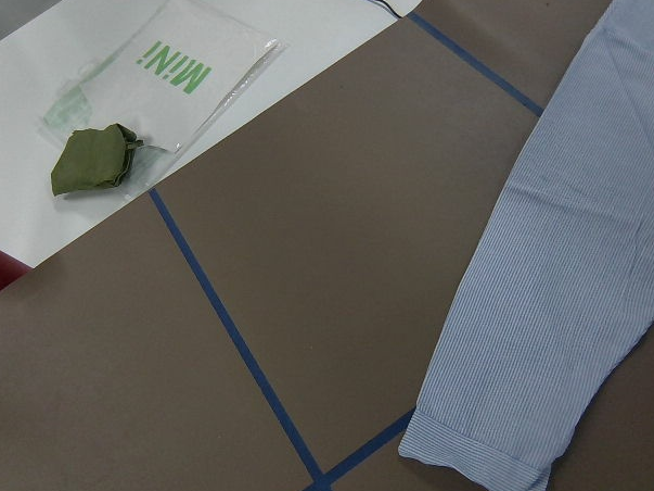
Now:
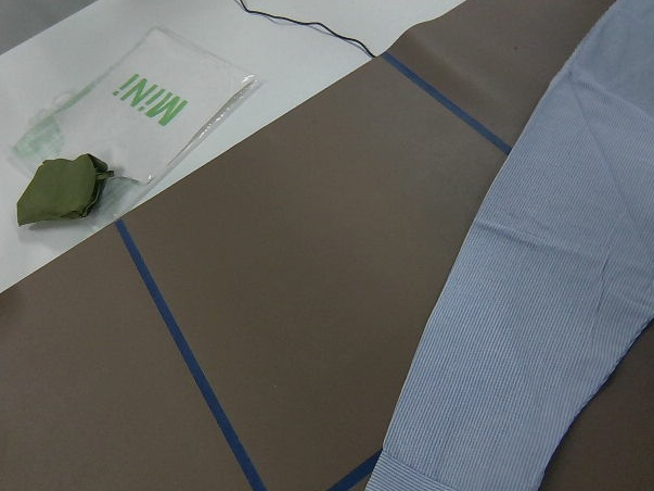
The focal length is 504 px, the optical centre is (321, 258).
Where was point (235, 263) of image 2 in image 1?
[268, 230]
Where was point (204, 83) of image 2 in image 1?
[227, 48]
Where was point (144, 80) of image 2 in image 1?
[167, 48]
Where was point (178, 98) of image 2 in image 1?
[202, 65]
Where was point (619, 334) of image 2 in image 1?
[652, 295]
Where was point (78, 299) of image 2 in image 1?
[117, 267]
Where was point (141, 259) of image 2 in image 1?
[176, 227]
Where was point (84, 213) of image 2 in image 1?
[116, 182]
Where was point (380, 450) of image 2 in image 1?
[413, 408]
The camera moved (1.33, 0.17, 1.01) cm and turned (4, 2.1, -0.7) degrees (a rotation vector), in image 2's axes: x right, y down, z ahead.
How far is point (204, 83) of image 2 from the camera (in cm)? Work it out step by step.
In image 1: (227, 48)
Lens distortion: small
Corrected for the turn = (227, 48) rotated by (-4, -2.1, 0.7) degrees = (213, 86)
Disparity in x = 213 − 204 = 9 px, too small to triangulate
Depth ≈ 86.1 cm
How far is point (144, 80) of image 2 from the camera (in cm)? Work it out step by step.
In image 1: (167, 48)
Lens distortion: small
Corrected for the turn = (167, 48) rotated by (-4, -2.1, 0.7) degrees = (153, 84)
Disparity in x = 153 − 144 = 9 px, too small to triangulate
Depth ≈ 89.6 cm
